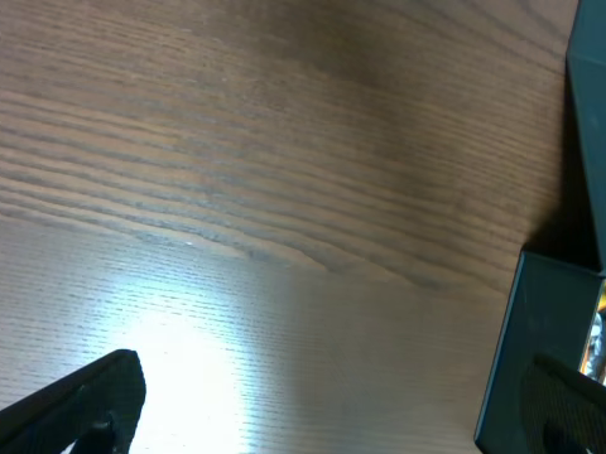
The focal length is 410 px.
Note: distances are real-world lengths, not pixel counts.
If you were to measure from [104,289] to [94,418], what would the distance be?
23.3 centimetres

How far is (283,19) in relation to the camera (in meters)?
0.28

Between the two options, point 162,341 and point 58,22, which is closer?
point 58,22

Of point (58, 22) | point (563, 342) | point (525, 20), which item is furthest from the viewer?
point (525, 20)

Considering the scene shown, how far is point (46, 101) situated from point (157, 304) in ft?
0.50

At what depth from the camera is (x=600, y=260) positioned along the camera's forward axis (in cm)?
25.8

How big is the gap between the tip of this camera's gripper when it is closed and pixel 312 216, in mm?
216

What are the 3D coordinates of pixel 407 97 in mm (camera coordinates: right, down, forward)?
(79, -97, 304)

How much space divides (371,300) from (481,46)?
21.6cm

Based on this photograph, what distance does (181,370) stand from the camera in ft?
1.01

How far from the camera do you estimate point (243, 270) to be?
30.5 centimetres

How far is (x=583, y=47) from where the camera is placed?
1.045ft

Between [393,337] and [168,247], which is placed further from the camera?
[393,337]

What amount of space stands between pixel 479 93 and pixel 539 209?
0.11 meters

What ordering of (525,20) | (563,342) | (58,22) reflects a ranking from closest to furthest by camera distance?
(58,22) → (563,342) → (525,20)

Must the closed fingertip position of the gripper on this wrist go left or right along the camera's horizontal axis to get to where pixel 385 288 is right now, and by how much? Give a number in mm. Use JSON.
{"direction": "right", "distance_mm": 61}

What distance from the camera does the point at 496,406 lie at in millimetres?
343

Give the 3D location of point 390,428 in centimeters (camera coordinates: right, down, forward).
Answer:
(7.5, 17.2, 34.5)

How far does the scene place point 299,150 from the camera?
298mm

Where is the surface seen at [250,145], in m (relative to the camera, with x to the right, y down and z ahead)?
(-0.036, -0.057, 0.292)

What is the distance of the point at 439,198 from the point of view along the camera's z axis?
0.32 m

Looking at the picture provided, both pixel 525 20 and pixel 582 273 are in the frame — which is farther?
pixel 525 20

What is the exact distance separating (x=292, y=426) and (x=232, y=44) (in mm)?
292

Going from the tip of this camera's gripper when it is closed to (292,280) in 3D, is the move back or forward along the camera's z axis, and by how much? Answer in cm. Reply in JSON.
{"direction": "forward", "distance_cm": 21.7}

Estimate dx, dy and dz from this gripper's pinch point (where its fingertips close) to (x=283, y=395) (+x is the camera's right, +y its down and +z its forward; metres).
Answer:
(-0.020, 0.099, 0.230)

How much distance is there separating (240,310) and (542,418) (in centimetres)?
24.8

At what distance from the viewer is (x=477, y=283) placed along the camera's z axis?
33.6 cm
